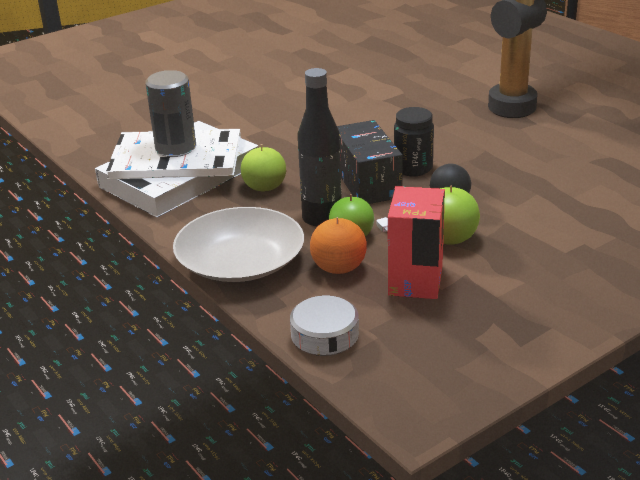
What distance separates the can at (171, 113) from the camera?
1. 151 centimetres 2. 58 centimetres 3. 94 centimetres
1. 151 centimetres
how far away is the bottle at (318, 152) from the camera in this shot
1. 35 centimetres 2. 70 centimetres 3. 139 centimetres
3. 139 centimetres
I want to know how far the bowl at (238, 243) is from the camera.
1. 142 centimetres 2. 609 centimetres 3. 294 centimetres 4. 1261 centimetres
1. 142 centimetres
